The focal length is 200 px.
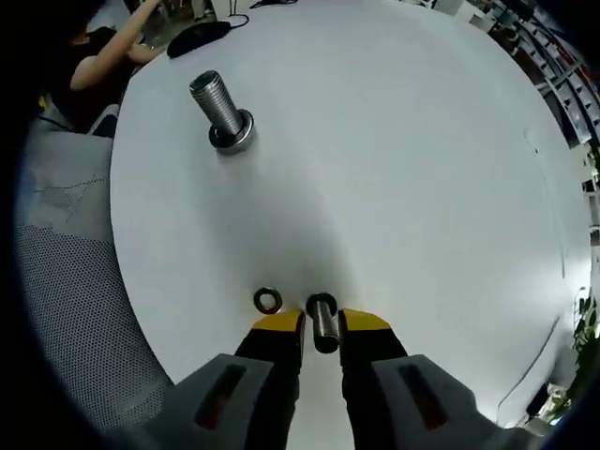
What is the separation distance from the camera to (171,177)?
141 mm

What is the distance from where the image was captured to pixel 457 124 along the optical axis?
15.2 centimetres

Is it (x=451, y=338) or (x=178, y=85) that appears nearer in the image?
(x=451, y=338)

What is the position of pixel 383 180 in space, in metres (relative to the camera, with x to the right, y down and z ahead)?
(0.054, -0.033, 0.141)

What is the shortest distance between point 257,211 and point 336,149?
2.97 inches

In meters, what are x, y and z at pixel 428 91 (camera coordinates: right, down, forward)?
(0.132, -0.151, 0.157)

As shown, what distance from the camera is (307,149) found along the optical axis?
144mm

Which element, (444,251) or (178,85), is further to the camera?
(178,85)

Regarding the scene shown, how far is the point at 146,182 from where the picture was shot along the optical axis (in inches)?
5.56

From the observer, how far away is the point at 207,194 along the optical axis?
13.9cm

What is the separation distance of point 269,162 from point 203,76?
0.082 m

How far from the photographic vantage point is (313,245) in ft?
0.441

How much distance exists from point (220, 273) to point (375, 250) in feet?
0.372

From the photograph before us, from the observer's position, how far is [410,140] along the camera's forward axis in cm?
14.7

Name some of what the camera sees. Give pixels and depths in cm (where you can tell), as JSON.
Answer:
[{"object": "white table", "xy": [393, 169], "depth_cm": 14.2}, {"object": "threaded stud", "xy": [223, 113], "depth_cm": 10.2}, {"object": "washer", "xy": [260, 307], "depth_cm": 12.7}, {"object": "black mouse", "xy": [200, 34]}, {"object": "grey mesh chair", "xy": [83, 281]}]

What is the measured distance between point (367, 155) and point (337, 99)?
0.203 feet

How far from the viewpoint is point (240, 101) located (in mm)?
152
